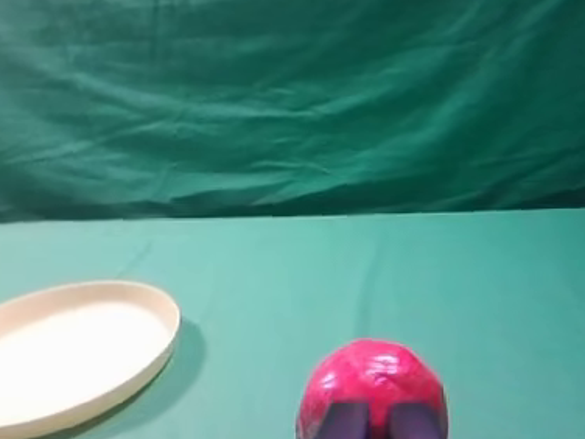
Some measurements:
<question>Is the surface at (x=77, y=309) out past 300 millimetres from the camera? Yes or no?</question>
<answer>Yes</answer>
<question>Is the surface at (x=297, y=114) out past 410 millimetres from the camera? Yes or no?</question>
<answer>Yes</answer>
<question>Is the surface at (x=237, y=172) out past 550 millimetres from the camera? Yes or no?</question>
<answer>Yes</answer>
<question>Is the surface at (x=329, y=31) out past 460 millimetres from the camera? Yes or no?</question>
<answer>Yes</answer>
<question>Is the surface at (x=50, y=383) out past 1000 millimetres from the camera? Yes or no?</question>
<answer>No</answer>
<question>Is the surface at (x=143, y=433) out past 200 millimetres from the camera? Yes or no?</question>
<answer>Yes</answer>
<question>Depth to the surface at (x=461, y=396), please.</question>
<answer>Approx. 443 millimetres</answer>
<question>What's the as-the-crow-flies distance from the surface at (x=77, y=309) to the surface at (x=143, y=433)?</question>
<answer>Approx. 193 millimetres</answer>
